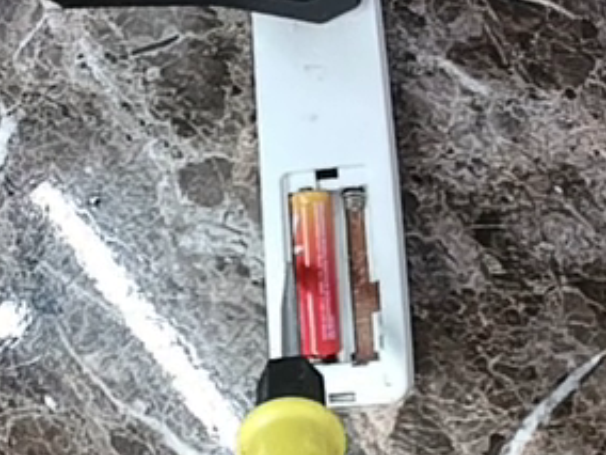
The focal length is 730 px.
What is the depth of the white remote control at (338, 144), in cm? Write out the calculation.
True span ≈ 3.6 cm
Edges: (259, 150), (395, 141)
Apparent span = √((395 - 259)² + (150 - 141)²) = 136 px
Depth = focal length × true span / apparent span = 730 × 3.6 / 136 = 19.3 cm
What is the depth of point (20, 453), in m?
0.222
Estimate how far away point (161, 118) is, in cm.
22.7
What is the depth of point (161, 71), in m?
0.230
